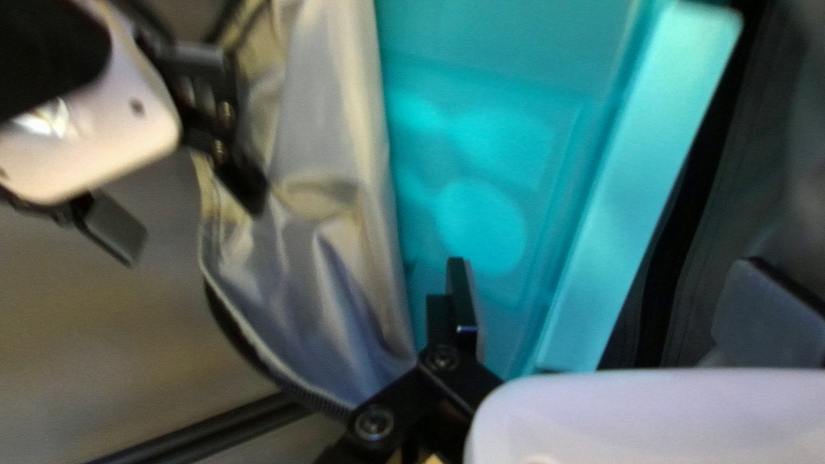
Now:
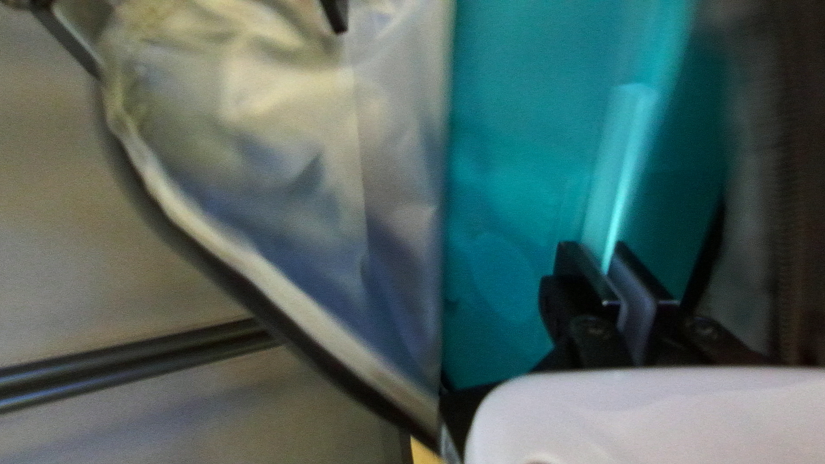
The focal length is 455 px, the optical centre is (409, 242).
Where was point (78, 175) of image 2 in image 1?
[56, 290]
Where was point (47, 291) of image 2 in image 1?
[32, 408]
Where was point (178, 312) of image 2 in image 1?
[165, 410]
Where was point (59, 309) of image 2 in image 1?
[44, 424]
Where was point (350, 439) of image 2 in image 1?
out of view
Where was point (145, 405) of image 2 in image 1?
out of view
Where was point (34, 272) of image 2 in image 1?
[18, 391]
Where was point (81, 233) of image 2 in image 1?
[63, 345]
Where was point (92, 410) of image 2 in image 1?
out of view
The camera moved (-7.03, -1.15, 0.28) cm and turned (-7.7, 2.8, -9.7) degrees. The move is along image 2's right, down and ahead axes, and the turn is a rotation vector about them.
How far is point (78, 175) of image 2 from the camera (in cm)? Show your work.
In image 1: (56, 290)
Lens distortion: small
With the camera's turn undone = (56, 290) rotated by (7.7, -2.8, 9.7) degrees = (20, 165)
Disparity in x = 20 − 78 = -58 px
Pixels from centre = 20 − 409 = -389 px
Depth = (focal length × move right − pixels from centre × move ahead) ÷ disparity = (455 × (-7.03) − (-389) × 0.28) ÷ (-58) = (-3198.65 − (-108.92)) ÷ (-58) = -3089.73 ÷ (-58) = 53.3 cm
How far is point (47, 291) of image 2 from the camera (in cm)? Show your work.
In image 1: (32, 408)
Lens distortion: small
With the camera's turn undone = (32, 408) rotated by (7.7, -2.8, 9.7) degrees = (-13, 280)
Disparity in x = -13 − 47 = -60 px
Pixels from centre = -13 − 409 = -422 px
Depth = (focal length × move right − pixels from centre × move ahead) ÷ disparity = (455 × (-7.03) − (-422) × 0.28) ÷ (-60) = (-3198.65 − (-118.16)) ÷ (-60) = -3080.49 ÷ (-60) = 51.3 cm
